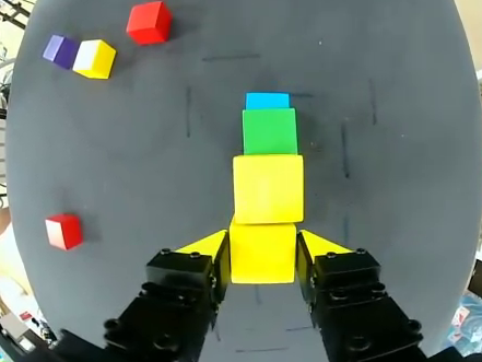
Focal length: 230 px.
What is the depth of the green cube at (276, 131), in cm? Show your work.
Real size: about 2.9 cm
Opposite edges: (243, 131), (295, 131)
Size in the image = 295 - 243 = 52 px
Depth = focal length * real size / size in the image = 230 * 2.9 / 52 = 12.8 cm
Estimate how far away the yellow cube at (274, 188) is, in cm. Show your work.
Real size: about 3.0 cm
Opposite edges: (234, 190), (303, 188)
Size in the image = sqrt((303 - 234)^2 + (190 - 188)^2) = 69 px
Depth = focal length * real size / size in the image = 230 * 3.0 / 69 = 10.0 cm
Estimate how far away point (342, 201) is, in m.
0.19
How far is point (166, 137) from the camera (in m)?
0.18
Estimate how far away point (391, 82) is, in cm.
19.4
